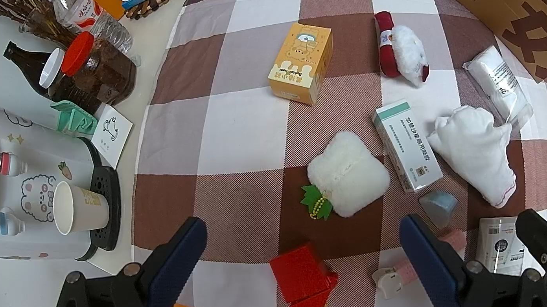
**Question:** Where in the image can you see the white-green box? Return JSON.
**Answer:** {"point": [404, 145]}

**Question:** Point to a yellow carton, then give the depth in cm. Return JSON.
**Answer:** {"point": [301, 62], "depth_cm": 24}

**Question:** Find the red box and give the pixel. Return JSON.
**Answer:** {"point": [303, 276]}

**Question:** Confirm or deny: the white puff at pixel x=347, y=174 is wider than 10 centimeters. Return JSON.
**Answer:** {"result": false}

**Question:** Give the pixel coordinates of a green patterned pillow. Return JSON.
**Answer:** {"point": null}

